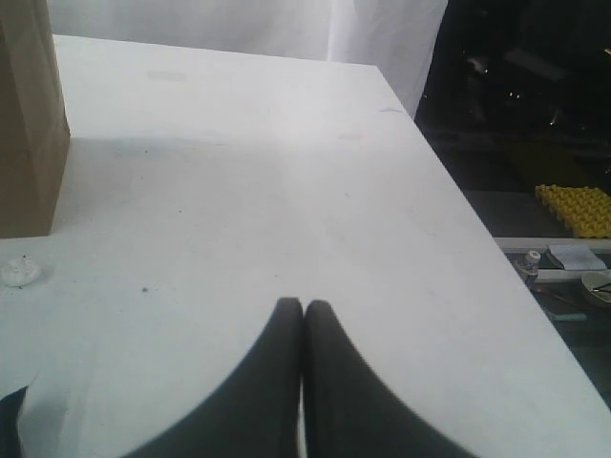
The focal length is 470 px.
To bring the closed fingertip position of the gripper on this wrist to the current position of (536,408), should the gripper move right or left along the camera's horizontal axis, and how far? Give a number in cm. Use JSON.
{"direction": "right", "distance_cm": 13.8}

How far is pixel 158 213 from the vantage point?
37.9 cm

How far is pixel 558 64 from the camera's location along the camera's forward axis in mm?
2623

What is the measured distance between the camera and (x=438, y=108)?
2.486 m

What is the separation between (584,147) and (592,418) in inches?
95.06

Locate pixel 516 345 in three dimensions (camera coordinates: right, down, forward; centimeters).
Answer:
(14.2, 9.1, 31.8)

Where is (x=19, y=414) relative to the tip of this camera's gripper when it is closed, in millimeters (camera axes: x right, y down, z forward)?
(-139, 68, 113)

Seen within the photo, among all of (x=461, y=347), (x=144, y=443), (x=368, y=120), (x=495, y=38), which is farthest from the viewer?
(x=495, y=38)

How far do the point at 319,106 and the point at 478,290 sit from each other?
31.6 centimetres

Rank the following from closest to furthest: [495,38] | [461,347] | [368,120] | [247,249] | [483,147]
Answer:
[461,347] → [247,249] → [368,120] → [483,147] → [495,38]

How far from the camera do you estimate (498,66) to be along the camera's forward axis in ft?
8.826

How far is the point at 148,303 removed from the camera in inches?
12.06

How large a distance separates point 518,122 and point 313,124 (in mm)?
2246

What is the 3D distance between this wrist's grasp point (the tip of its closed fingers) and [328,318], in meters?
0.019

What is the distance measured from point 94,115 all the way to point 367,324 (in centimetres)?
35.6

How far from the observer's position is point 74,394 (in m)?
0.252

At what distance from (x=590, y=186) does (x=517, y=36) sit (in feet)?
3.440

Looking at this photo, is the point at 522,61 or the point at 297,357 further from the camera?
the point at 522,61

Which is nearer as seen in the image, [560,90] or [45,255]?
[45,255]

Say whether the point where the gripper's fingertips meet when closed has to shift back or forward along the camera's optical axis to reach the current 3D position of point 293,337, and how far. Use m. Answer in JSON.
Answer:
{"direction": "back", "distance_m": 0.026}

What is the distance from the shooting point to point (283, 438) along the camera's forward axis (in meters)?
0.062

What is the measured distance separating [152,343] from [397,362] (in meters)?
0.150

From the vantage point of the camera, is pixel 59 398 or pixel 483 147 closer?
pixel 59 398

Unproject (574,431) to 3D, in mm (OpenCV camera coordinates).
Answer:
(155, 127, 272)

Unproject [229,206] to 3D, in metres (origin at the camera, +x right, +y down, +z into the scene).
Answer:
(-0.063, -0.003, 0.398)

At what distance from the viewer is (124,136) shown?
1.520 ft

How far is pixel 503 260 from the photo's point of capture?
1.273 feet
